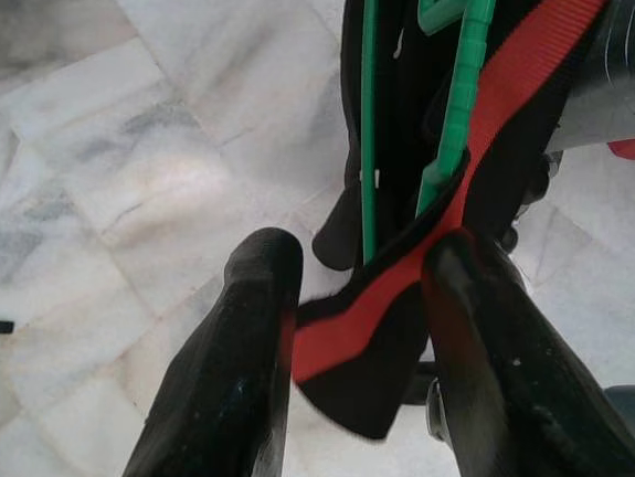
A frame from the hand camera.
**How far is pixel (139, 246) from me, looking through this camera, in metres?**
approximately 0.822 meters

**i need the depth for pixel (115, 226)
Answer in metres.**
approximately 0.832 meters

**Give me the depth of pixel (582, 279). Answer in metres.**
approximately 0.773 meters

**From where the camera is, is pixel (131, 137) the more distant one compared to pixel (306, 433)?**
yes

